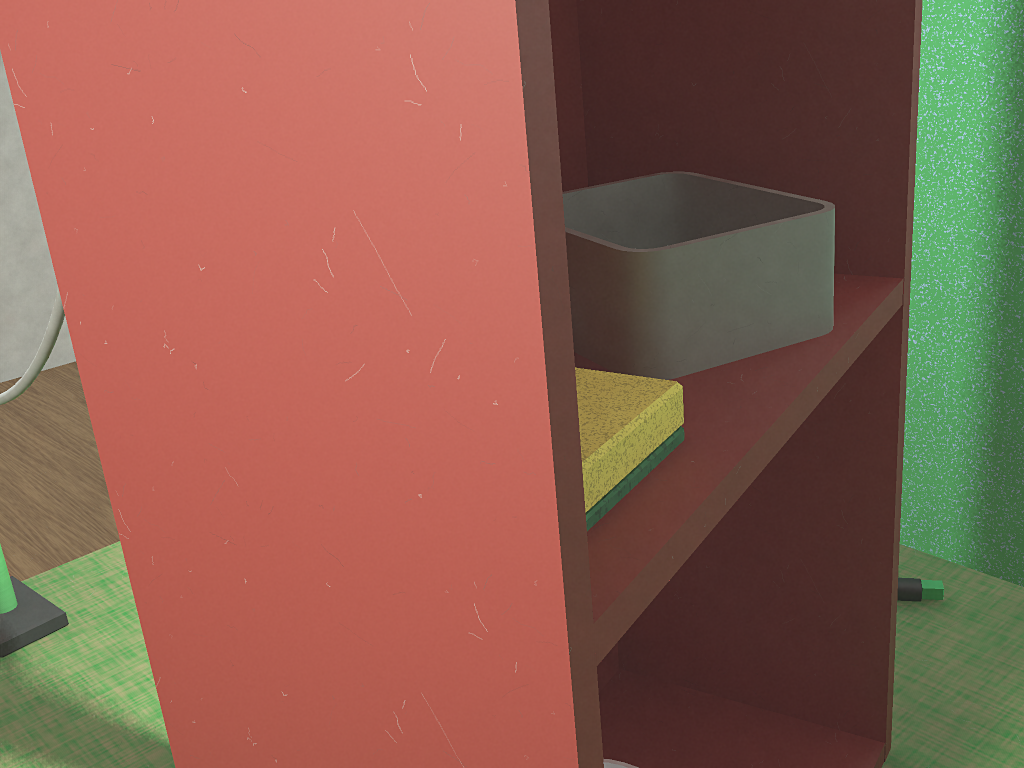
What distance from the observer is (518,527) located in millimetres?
302

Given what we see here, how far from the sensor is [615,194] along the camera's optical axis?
0.60 meters

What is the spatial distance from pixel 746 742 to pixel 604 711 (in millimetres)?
96

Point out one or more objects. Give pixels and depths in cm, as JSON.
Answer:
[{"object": "bin", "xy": [696, 280], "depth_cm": 47.9}]

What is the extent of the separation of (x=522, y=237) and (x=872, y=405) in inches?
16.20

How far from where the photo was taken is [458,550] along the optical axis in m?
0.32

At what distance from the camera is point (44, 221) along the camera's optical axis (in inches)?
14.27

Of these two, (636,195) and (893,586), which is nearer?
(636,195)

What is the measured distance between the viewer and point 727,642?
73.7 cm

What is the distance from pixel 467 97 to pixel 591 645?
6.13 inches

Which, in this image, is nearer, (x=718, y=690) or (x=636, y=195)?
(x=636, y=195)

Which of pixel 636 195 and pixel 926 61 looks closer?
pixel 636 195

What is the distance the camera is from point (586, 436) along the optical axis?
38.2cm

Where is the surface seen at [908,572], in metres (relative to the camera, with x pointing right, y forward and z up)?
(0.317, 0.903, -0.151)

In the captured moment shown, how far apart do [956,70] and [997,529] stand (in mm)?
434

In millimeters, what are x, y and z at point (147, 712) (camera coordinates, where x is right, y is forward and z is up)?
(-265, 820, -239)

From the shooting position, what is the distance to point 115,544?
3.504 ft

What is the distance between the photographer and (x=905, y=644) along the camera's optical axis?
81.6cm
